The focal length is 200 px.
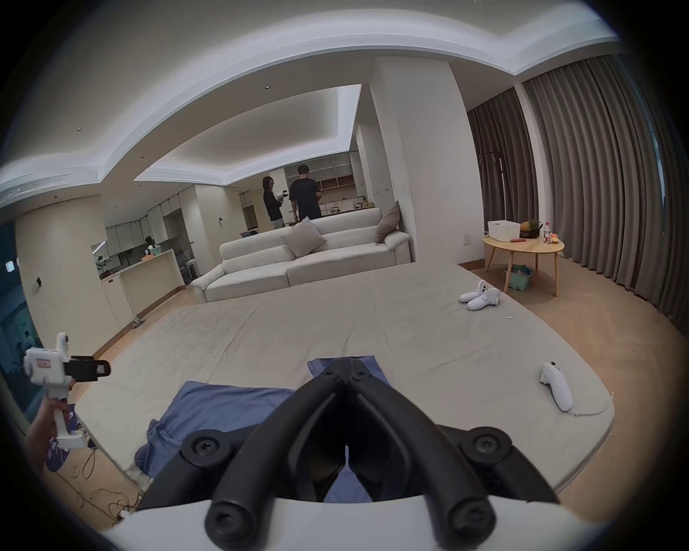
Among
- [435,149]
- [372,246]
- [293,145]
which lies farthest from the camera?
[293,145]

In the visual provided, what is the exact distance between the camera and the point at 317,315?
0.800 meters

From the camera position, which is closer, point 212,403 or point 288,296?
point 212,403

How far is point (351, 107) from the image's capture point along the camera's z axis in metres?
2.621

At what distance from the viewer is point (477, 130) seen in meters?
2.511

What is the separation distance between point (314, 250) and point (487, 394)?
7.803 ft

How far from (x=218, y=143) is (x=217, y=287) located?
2.879 m

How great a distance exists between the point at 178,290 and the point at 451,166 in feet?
17.958

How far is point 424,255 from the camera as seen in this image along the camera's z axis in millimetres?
1886

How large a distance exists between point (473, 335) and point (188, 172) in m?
5.571

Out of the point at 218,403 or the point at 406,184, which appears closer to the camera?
the point at 218,403

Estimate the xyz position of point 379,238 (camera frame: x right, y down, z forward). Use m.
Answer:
(0.399, -0.424, 2.242)

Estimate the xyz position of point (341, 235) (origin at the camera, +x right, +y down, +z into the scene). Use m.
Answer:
(-0.026, -0.503, 2.513)

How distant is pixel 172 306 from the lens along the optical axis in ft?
9.323

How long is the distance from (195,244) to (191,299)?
222.6 cm

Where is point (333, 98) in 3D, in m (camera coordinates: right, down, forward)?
(-0.171, -2.829, 2.458)

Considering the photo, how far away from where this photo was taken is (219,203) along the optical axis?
5115 millimetres

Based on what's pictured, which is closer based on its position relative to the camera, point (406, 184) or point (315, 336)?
point (315, 336)

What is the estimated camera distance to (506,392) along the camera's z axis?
29.6 centimetres

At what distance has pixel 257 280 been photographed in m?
2.121

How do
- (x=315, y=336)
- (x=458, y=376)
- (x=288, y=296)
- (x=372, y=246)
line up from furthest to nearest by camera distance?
(x=372, y=246) > (x=288, y=296) > (x=315, y=336) > (x=458, y=376)

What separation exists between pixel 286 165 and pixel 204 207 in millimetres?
2563

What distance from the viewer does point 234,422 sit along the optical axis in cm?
34.7
